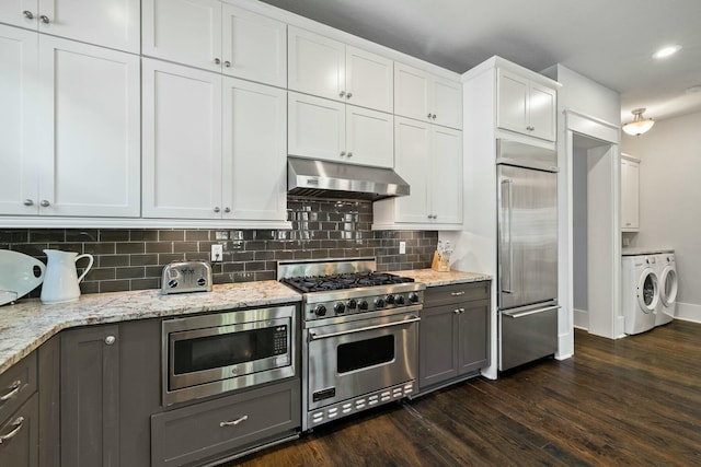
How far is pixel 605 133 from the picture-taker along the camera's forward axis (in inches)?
149

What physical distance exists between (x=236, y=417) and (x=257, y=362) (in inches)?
12.6

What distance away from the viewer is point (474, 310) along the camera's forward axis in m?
2.77

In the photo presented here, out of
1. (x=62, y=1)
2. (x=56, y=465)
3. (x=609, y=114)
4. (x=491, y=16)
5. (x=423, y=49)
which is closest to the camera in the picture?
(x=56, y=465)

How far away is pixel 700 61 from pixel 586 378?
347cm

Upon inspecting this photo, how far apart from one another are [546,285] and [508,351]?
2.53ft

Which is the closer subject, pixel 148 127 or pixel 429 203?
pixel 148 127

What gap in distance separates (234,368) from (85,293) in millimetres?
1048

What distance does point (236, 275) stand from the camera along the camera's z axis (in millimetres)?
2377

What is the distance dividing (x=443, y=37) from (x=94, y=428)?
12.0 feet

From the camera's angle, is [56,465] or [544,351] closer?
[56,465]

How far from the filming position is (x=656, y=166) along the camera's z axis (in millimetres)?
4980

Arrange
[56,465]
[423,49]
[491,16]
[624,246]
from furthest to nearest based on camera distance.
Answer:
[624,246] → [423,49] → [491,16] → [56,465]

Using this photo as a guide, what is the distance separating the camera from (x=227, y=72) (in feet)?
6.73

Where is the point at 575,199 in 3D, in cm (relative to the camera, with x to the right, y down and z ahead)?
(315, -48, 447)

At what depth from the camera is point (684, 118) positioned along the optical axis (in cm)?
474

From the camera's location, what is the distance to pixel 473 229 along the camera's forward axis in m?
3.02

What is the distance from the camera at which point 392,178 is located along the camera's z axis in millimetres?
2559

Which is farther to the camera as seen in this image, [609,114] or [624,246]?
[624,246]

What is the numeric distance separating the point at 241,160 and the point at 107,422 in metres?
1.57

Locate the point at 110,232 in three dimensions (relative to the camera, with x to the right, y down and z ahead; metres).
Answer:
(-1.52, -0.01, 2.02)

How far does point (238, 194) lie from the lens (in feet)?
6.90

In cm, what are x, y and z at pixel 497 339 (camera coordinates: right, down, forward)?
(131, 94, 284)
